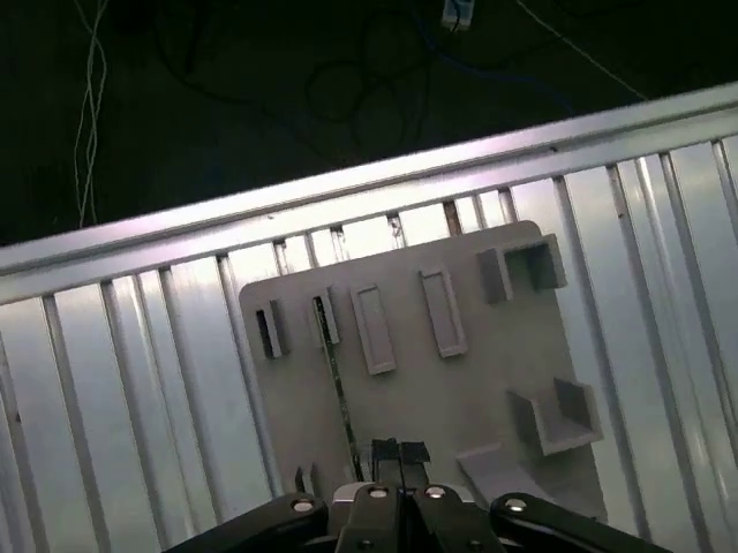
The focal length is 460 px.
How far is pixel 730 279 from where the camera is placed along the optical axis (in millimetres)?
319

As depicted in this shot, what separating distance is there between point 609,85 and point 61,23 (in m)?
1.41

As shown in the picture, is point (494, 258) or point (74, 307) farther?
point (74, 307)

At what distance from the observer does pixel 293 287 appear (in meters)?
0.30

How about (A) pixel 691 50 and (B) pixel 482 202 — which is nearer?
(B) pixel 482 202

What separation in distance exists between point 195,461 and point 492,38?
123.2cm

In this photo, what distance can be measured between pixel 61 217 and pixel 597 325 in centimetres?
123.7

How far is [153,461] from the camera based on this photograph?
0.992ft

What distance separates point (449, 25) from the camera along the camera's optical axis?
1.16 metres

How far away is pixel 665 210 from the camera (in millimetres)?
319

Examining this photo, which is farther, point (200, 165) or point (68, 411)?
point (200, 165)

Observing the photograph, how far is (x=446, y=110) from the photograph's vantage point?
3.816ft

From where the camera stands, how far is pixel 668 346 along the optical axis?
0.32 m

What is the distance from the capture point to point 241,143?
113.9 cm

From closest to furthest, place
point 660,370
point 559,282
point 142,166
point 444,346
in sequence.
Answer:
point 559,282, point 444,346, point 660,370, point 142,166

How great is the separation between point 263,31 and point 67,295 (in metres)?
1.07

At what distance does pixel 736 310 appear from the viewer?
1.044ft

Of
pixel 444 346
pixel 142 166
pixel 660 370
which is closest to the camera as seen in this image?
pixel 444 346

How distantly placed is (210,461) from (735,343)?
372mm

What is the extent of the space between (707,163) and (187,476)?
0.42 m

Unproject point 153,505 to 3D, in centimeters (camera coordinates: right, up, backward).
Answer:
(-14.2, -14.8, -30.2)

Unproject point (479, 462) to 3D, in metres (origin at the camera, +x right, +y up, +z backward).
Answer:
(0.071, -0.113, -0.287)

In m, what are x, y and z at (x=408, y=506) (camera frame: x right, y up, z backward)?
(0.011, -0.060, -0.123)
